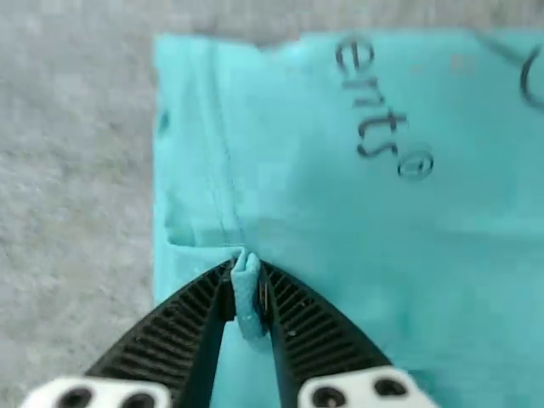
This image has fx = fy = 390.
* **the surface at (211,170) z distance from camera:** 0.136m
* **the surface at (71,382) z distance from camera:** 0.073m
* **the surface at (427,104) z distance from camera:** 0.125m
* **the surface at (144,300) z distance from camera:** 0.157m
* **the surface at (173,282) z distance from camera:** 0.145m
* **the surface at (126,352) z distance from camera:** 0.086m
